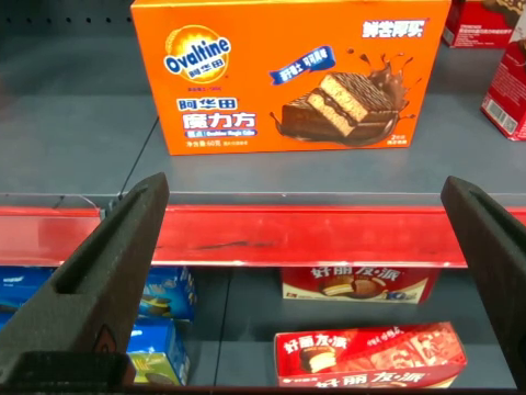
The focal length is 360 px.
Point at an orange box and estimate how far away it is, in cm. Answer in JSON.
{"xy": [282, 75], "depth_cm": 22.3}
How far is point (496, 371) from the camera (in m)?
0.550
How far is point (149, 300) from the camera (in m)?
0.563
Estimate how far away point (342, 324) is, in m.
0.603
